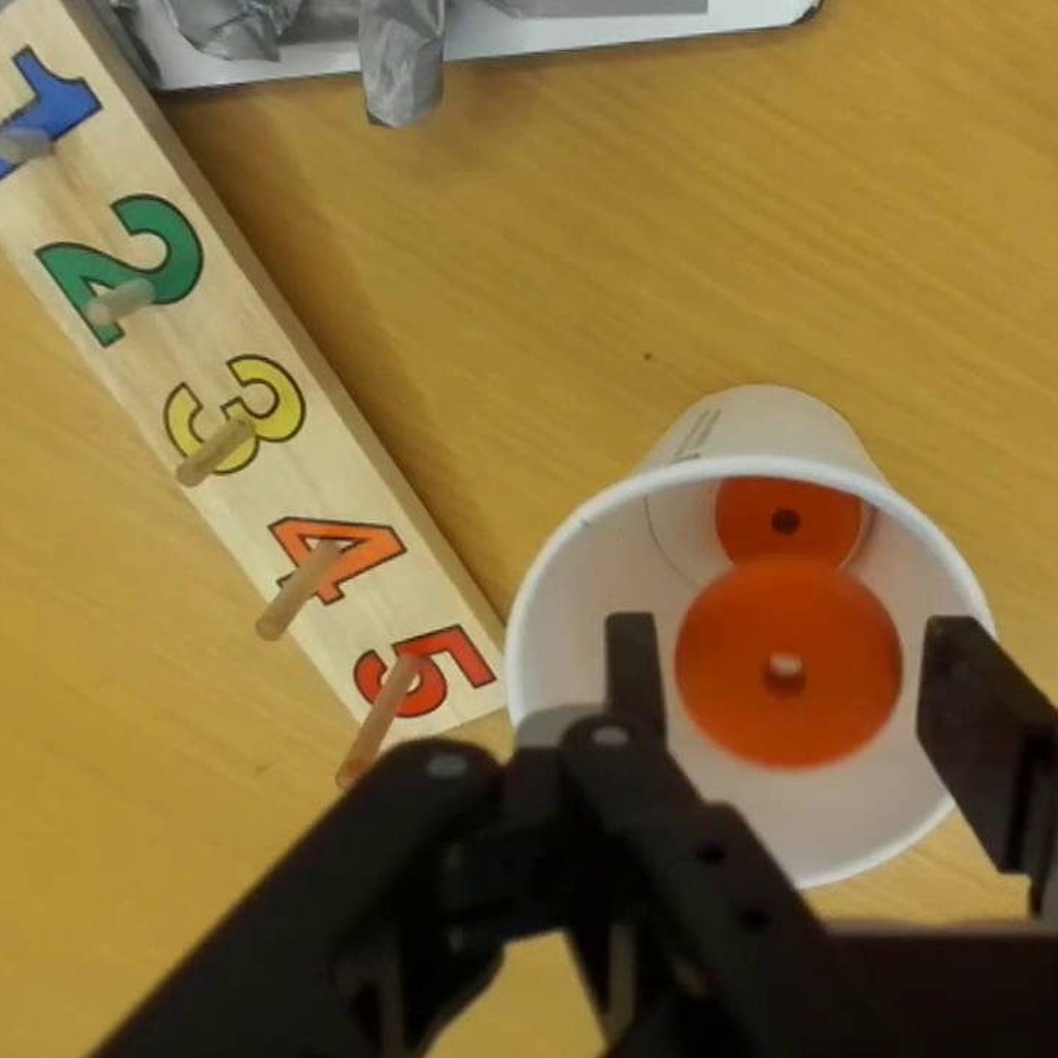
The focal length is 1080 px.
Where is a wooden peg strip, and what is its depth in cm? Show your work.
Pixel: (206, 351)
Edge pixels: (141, 434), (301, 323)
Apparent size = sqrt((301 - 141)^2 + (434 - 323)^2) = 195 px
True size ≈ 5.3 cm
Depth = focal length * true size / apparent size = 1080 * 5.3 / 195 = 29.4 cm
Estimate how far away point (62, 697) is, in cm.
34.6
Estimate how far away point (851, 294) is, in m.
0.267
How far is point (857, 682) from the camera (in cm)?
16.7
